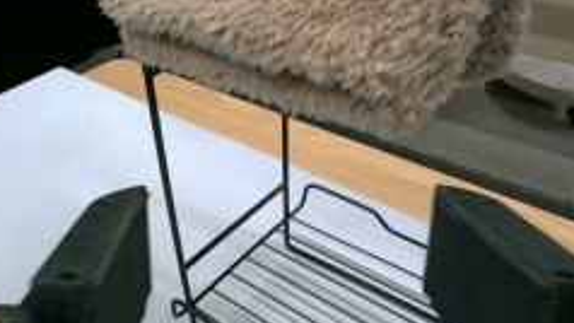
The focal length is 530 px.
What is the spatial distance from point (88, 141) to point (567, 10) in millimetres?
1178

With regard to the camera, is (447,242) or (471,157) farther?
(471,157)

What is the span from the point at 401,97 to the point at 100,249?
7.1 cm

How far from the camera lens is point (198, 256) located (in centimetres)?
31.5

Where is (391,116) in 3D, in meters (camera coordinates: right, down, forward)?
(0.023, -0.010, 0.117)

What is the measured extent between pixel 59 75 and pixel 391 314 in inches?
20.66

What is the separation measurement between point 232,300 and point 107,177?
19.8cm

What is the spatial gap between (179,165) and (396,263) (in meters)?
0.23

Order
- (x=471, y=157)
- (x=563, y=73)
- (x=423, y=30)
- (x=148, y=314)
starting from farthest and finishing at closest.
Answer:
(x=563, y=73)
(x=471, y=157)
(x=148, y=314)
(x=423, y=30)

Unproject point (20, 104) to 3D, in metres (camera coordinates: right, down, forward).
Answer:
(-0.321, -0.068, 0.608)

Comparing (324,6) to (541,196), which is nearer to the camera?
(324,6)

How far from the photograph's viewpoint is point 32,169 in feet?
1.64

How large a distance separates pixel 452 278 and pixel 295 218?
34.6cm

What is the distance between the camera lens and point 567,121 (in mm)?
1722

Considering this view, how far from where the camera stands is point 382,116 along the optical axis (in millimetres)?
118

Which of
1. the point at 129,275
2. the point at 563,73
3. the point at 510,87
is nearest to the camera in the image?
the point at 129,275

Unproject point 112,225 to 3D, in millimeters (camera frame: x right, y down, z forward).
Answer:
(-29, 10, 83)

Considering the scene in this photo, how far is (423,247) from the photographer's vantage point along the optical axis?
407 millimetres

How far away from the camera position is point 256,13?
137mm

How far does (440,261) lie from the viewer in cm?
10.0

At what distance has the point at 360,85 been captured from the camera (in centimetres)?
11.9

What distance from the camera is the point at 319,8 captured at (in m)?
0.13
